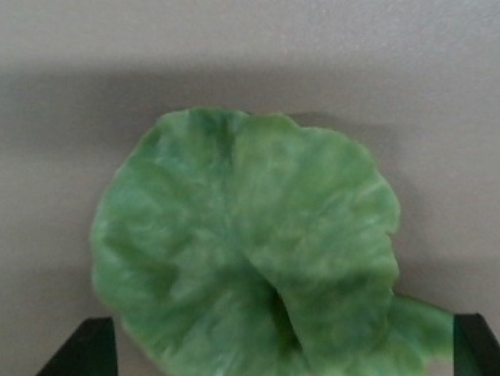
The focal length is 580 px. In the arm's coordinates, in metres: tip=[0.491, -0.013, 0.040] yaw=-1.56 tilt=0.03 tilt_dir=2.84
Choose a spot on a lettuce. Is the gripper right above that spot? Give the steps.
Lettuce: pixel (248, 254)
Where the gripper would land: (292, 276)
Offset right in the picture ~ -0.015 m
Offset up in the picture ~ 0.006 m
Picture right, in the arm's axes = (cos(yaw), sin(yaw)) = (cos(-1.56), sin(-1.56)) = (0.011, -1.000)
Picture up, in the arm's axes = (-sin(yaw), cos(yaw)) = (1.000, 0.011)
Move = offset right * picture right + offset up * picture up = -0.015 * (0.011, -1.000) + 0.006 * (1.000, 0.011) = (0.006, 0.015) m
New position = tip + move = (0.491, -0.013) + (0.006, 0.015) = (0.497, 0.002) m
Length of the move = sqrt(0.006**2 + 0.015**2) = 0.016 m
Lined up (within 0.02 m)? 0.016 < 0.02, so yes
